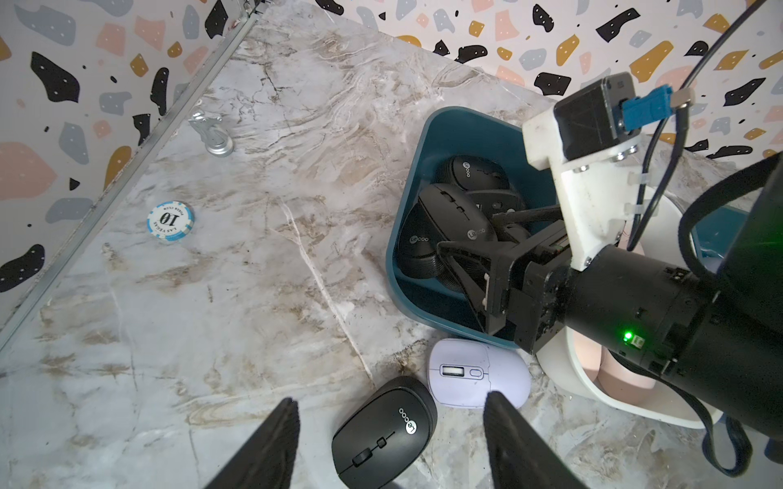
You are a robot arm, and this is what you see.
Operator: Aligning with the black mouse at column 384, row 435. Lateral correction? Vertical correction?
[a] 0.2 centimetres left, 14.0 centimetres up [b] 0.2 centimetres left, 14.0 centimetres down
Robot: [b]
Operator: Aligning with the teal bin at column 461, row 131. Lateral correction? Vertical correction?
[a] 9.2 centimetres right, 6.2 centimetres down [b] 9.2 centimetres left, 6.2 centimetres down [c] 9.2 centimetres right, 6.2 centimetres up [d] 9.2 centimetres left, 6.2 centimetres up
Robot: [c]
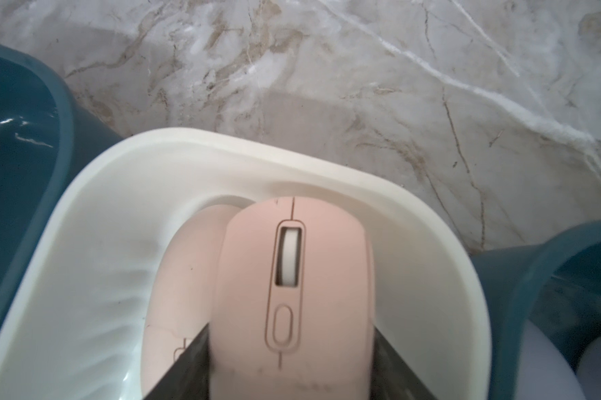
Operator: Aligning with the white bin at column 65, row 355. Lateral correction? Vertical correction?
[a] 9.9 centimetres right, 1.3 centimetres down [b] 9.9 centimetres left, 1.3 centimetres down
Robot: [b]
